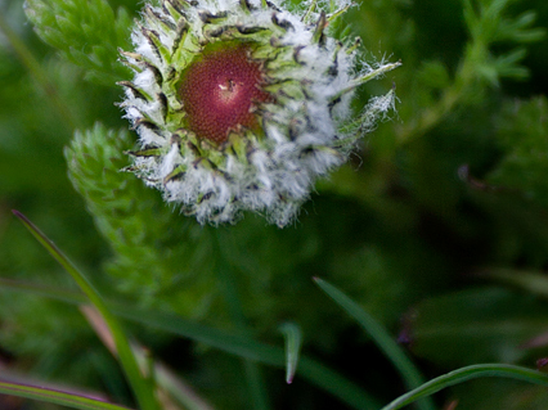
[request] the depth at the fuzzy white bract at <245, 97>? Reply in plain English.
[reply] Depth: 0.113 m.
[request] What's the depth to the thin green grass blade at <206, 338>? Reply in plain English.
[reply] The depth is 0.131 m.
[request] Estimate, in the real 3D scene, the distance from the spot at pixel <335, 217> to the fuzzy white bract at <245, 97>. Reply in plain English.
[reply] My estimate is 0.036 m.
